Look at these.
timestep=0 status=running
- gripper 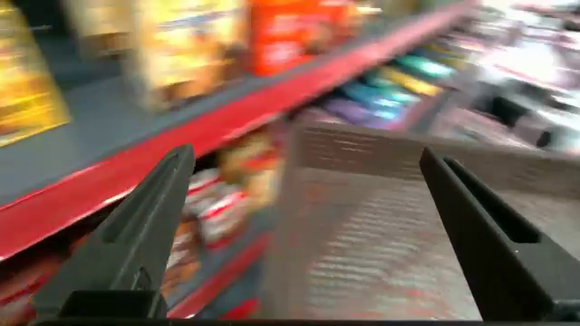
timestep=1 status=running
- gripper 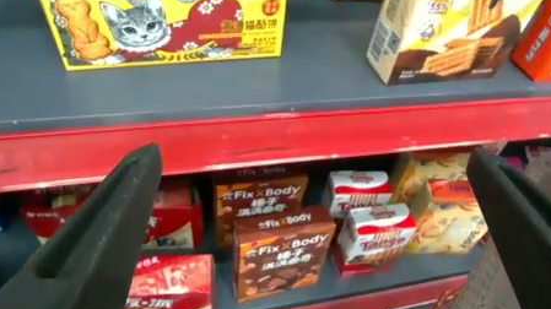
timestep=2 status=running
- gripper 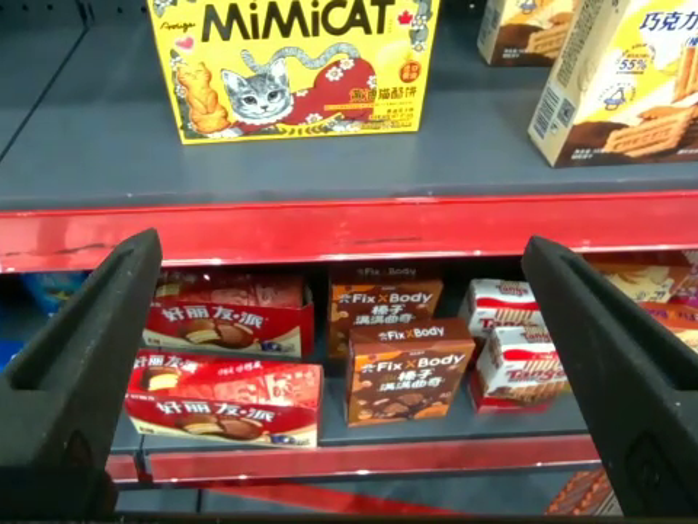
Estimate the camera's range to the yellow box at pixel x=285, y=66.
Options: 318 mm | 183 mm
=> 318 mm
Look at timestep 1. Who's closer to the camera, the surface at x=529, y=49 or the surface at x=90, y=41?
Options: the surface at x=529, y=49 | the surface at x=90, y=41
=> the surface at x=90, y=41
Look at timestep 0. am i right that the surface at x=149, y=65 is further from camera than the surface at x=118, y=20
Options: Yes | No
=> No
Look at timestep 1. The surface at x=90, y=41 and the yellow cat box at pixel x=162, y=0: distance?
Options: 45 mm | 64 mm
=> 64 mm
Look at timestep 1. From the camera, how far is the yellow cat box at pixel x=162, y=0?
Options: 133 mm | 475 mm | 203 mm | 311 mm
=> 311 mm
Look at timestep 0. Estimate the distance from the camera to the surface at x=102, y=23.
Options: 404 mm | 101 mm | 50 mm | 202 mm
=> 404 mm
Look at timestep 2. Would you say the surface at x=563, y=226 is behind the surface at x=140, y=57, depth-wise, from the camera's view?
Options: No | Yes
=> No
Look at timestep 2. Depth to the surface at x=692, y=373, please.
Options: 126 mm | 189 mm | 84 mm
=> 84 mm
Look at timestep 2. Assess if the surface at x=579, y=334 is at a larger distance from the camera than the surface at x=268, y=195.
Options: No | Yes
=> No
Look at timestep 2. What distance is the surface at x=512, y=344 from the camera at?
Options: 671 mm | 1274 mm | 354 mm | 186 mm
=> 671 mm
